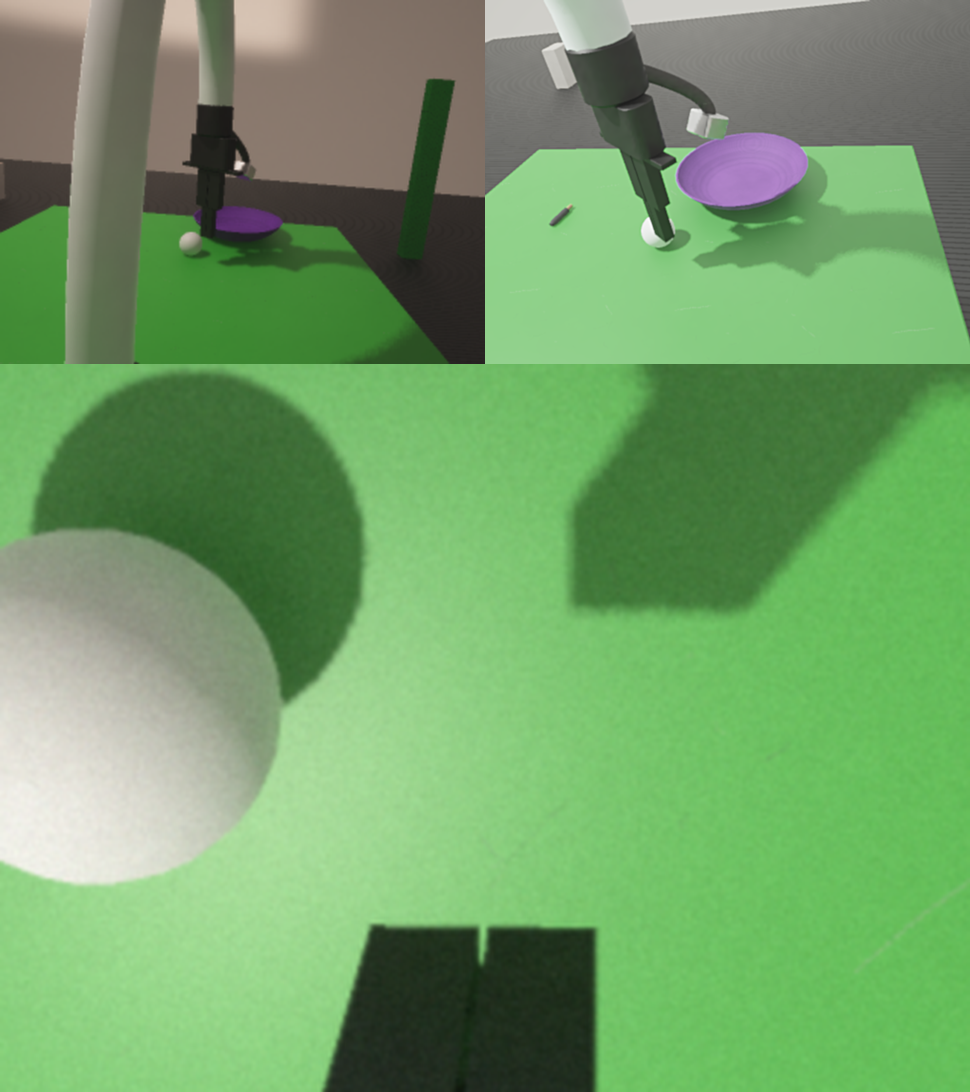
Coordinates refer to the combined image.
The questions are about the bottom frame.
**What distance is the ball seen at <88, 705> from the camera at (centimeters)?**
11.7 cm.

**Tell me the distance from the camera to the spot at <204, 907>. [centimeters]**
17.2 cm.

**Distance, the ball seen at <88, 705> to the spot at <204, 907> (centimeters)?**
6.2 cm.

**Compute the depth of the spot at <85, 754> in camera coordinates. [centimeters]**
11.7 cm.

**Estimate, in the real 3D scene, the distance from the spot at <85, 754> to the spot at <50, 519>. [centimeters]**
4.4 cm.

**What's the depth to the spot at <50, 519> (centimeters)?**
14.8 cm.

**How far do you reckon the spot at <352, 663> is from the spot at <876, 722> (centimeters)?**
6.9 cm.

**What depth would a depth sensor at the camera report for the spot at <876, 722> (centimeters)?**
14.9 cm.

